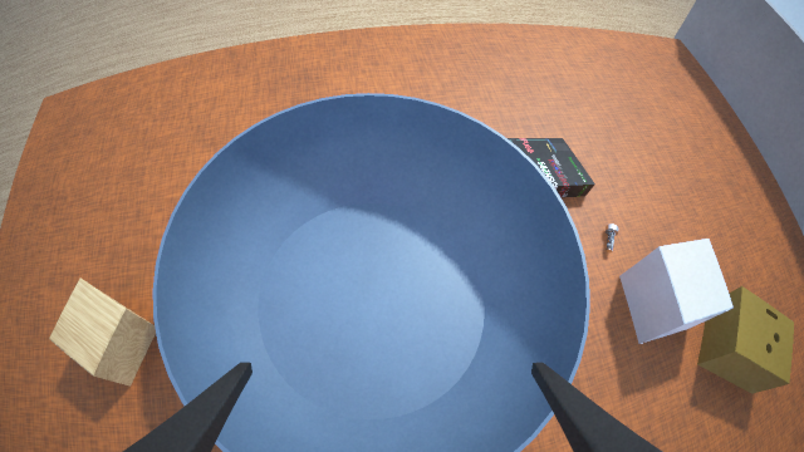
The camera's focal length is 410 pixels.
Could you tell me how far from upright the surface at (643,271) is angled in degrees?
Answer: 0
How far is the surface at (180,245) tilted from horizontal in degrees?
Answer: 82
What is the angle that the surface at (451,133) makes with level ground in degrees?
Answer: 80
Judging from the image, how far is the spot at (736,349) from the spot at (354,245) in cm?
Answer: 30.2
